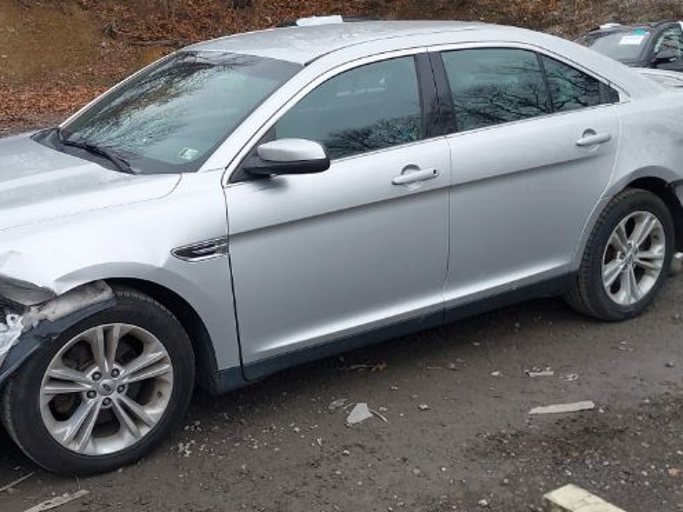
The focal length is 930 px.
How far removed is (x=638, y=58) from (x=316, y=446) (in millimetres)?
8716

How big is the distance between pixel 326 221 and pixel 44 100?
42.8 ft

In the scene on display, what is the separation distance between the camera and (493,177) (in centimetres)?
469

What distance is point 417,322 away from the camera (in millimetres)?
4586

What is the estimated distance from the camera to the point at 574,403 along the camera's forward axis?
177 inches

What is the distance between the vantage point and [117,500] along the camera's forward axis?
11.8ft

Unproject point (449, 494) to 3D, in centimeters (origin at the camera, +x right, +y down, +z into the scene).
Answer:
(43, 95, 371)

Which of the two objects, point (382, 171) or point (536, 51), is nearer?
point (382, 171)

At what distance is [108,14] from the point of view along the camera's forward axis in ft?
73.0

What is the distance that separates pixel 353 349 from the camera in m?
4.70

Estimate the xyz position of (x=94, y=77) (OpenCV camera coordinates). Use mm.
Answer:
(-5152, -3712, 19072)

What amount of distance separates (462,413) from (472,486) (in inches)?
25.5

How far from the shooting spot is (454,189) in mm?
4560

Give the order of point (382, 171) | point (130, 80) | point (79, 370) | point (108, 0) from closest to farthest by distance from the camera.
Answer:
point (79, 370) < point (382, 171) < point (130, 80) < point (108, 0)

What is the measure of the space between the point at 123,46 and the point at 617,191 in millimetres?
17759

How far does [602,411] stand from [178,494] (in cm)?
203

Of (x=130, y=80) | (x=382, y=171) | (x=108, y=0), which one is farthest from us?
(x=108, y=0)

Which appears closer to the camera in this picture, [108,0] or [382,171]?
[382,171]

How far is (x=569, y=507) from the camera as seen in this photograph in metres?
3.34

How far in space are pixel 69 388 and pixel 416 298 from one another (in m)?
1.76

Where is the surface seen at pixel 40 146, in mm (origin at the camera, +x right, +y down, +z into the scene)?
(-1544, -560, 4675)

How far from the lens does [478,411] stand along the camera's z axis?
441 cm
